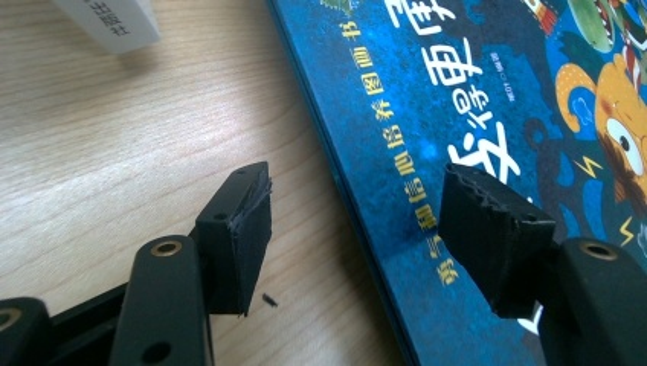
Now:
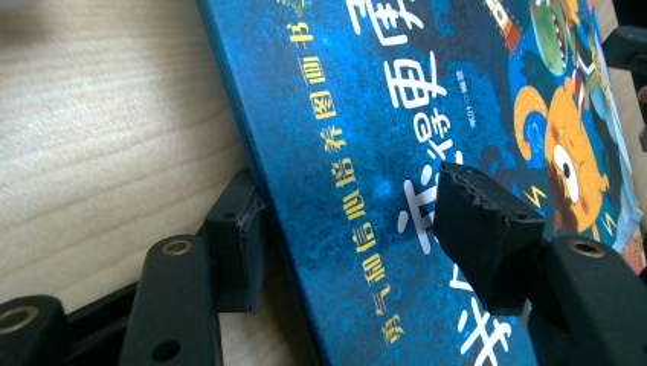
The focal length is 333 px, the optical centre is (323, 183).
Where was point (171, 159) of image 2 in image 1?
[249, 152]
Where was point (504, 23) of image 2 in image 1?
[537, 8]
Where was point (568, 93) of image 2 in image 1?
[619, 69]
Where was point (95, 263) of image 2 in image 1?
hidden
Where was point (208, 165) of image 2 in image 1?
[278, 156]
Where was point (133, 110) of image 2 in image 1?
[219, 116]
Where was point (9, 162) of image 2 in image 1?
[139, 158]
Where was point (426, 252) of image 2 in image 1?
hidden
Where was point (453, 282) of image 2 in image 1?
hidden
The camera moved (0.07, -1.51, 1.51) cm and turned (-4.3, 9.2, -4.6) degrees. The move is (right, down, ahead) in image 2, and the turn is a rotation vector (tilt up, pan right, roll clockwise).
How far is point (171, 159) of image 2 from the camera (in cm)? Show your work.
Same point in image 1: (249, 152)
Lens distortion: small
Corrected for the turn = (249, 152) rotated by (4.3, -9.2, 4.6) degrees = (193, 116)
Shift in y = 116 - 159 = -43 px
Pixels from centre = 116 - 183 = -67 px
Depth = (focal length * move down - pixels from centre * move ahead) / shift = (333 * (-1.51) - (-67) * 1.51) / (-43) = (-502.83 - (-101.17)) / (-43) = -401.66 / (-43) = 9.3 cm
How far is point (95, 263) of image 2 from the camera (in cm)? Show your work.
Same point in image 1: hidden, so can't triangulate
Depth by eye: about 8.1 cm
